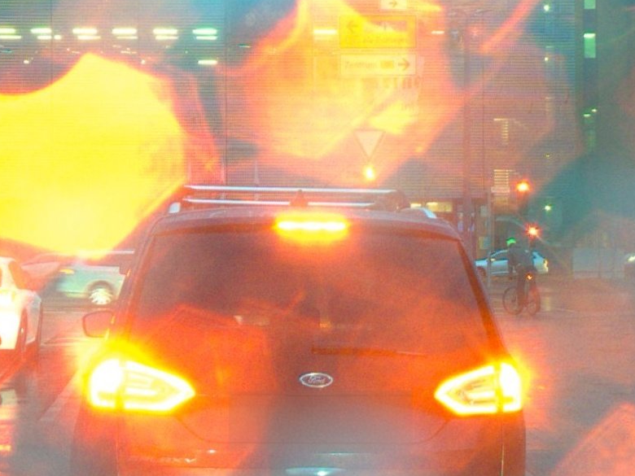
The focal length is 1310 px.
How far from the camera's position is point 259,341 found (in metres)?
4.71

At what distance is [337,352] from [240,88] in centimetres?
2273

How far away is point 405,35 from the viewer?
27.3 m

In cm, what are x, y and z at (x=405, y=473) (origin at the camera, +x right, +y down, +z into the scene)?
(31, 80, 469)

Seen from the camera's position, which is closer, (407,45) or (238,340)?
(238,340)

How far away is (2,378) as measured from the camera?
17.5 meters

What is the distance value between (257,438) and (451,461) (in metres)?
0.69

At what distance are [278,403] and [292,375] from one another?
110mm

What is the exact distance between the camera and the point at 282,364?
4695mm

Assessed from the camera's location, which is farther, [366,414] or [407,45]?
[407,45]

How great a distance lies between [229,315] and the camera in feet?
15.4

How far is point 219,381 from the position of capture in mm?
4750

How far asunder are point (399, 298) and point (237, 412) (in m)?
0.70

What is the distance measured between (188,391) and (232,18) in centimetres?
2290

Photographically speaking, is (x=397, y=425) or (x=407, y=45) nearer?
(x=397, y=425)

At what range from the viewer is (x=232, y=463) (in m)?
4.64

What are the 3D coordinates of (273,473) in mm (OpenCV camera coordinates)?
(-158, 798, 4644)

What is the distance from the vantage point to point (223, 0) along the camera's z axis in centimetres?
2704

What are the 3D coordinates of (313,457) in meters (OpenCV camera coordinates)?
(-0.01, 0.74, 4.66)

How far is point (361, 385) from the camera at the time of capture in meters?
4.71

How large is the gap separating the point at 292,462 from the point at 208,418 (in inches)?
13.4
